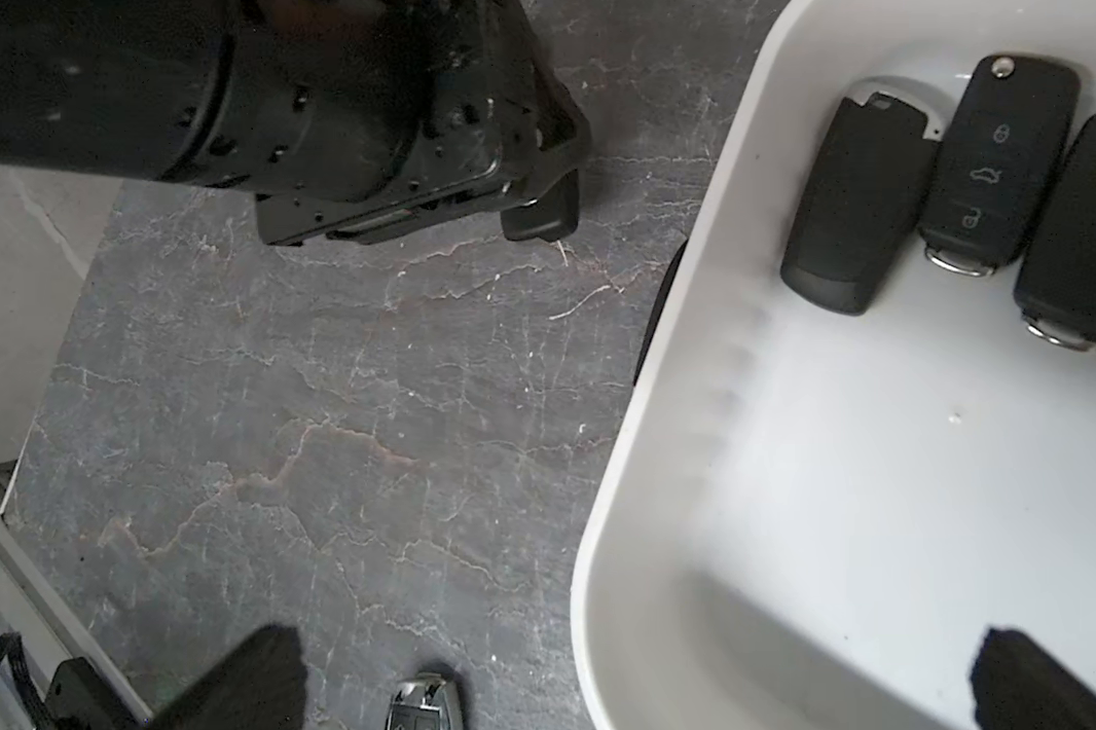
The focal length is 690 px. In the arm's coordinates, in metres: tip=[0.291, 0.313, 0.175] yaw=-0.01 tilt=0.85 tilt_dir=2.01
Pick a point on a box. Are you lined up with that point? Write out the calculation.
Box: pixel (927, 501)
Where the gripper would land if lowered straight down: (860, 552)
Gap right in the image ≈ 0.023 m
Gap up in the image ≈ 0.015 m
Image right, in the arm's axes = (cos(yaw), sin(yaw)) = (cos(-0.01), sin(-0.01)) = (1.000, -0.010)
Image up, in the arm's axes = (-sin(yaw), cos(yaw)) = (0.010, 1.000)
Move = gap right · image right + gap up · image up = 0.023 · (1.000, -0.010) + 0.015 · (0.010, 1.000) = (0.023, 0.015) m
Target = tip + move = (0.291, 0.313) + (0.023, 0.015) = (0.314, 0.328) m
Length of the move = √(0.023² + 0.015²) = 0.027 m
Lined up (within 0.02 m)? 0.027 ≥ 0.02, so no
